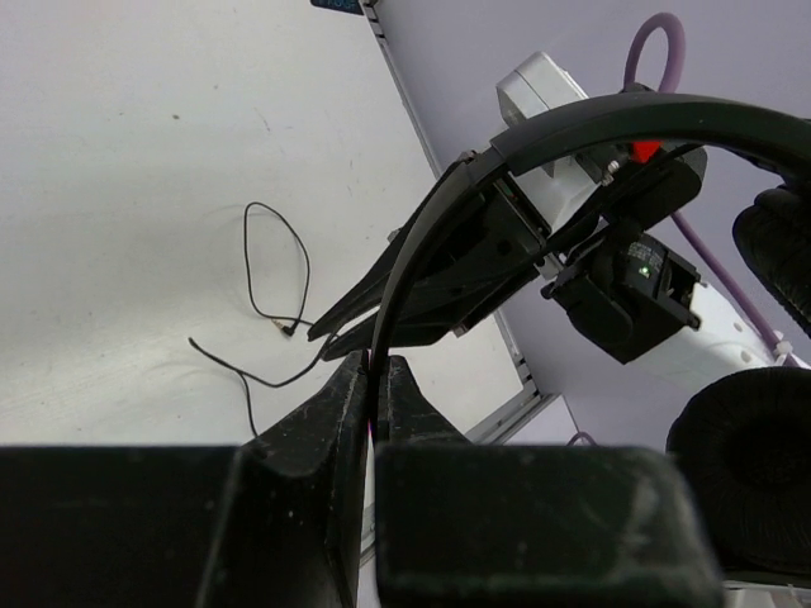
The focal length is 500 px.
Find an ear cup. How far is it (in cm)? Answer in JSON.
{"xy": [739, 442], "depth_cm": 16.0}
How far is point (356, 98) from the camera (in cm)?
74.0
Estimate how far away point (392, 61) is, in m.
0.842
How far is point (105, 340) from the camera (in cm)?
43.8
